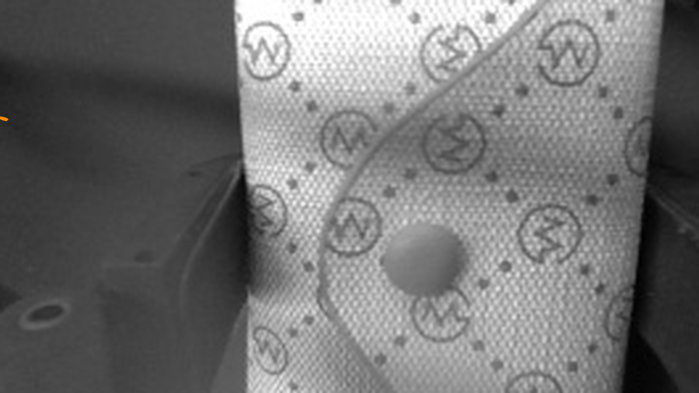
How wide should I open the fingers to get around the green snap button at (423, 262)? 11 mm
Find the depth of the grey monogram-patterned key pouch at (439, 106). 73 mm
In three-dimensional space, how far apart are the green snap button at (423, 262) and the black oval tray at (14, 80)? 155 mm
